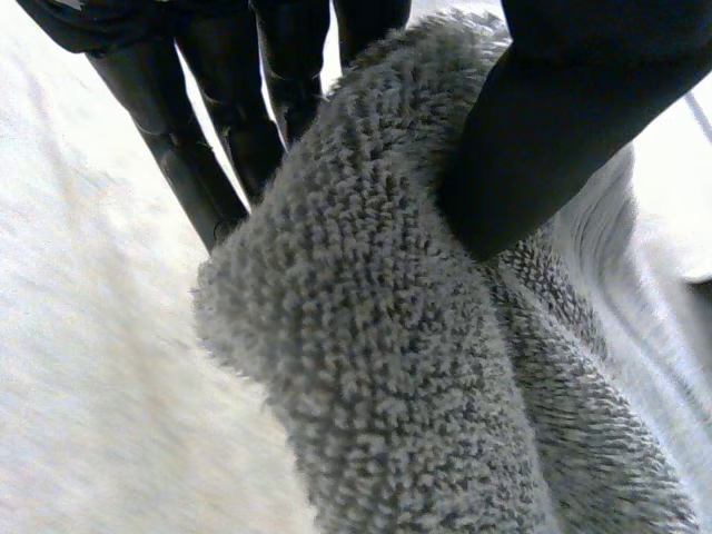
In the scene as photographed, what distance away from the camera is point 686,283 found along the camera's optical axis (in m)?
1.422

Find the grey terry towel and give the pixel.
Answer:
(389, 335)

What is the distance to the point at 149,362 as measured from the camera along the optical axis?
567 mm

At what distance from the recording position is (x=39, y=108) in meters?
0.609

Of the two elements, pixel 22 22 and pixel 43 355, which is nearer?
pixel 43 355

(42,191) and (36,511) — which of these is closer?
(36,511)

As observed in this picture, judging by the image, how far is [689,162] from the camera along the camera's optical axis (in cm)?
181.3

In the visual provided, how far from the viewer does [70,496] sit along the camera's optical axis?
0.481m

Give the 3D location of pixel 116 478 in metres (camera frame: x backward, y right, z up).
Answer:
(-0.507, -0.282, -0.244)

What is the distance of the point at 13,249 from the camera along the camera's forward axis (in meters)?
0.535

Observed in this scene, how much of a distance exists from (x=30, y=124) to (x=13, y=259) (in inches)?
7.93

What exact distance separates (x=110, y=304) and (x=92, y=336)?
4.6cm

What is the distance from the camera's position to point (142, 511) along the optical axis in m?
0.508

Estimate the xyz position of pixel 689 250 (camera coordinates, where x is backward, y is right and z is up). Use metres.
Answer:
(-1.514, 1.161, 0.070)

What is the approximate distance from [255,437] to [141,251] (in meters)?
0.304

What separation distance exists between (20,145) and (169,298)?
28.2 cm

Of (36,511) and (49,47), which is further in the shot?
(49,47)

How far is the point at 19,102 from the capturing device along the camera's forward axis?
0.598 metres
